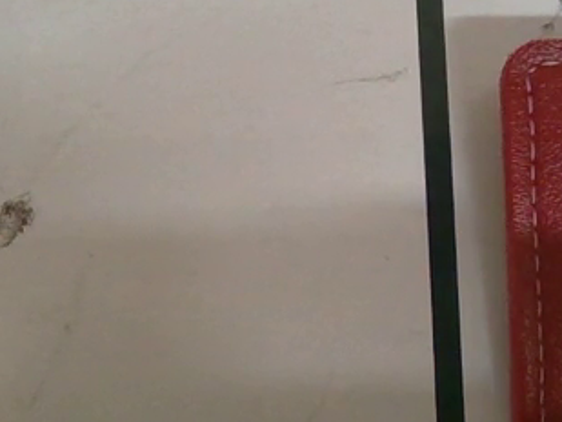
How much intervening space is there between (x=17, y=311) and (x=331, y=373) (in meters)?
0.046

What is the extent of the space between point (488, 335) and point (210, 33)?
6.0 centimetres

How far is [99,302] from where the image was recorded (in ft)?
0.346

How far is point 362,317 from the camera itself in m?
0.102

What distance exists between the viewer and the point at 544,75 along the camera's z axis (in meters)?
0.093

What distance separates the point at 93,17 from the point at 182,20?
0.014m

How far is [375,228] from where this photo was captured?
103 mm

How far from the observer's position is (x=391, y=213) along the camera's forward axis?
10.3 centimetres

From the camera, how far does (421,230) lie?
102 millimetres

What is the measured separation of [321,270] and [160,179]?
2.7 cm

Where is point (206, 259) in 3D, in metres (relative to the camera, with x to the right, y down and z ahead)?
(-0.011, 0.007, 0.105)

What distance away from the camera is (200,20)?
0.354 ft

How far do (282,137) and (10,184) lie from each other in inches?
1.62

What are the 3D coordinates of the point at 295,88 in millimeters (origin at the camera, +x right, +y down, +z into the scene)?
(2, -18, 106)

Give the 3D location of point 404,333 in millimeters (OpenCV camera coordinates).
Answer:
(17, 17, 101)

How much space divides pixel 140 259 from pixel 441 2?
0.190 feet

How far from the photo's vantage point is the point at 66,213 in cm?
10.7

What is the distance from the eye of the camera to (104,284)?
0.106 metres
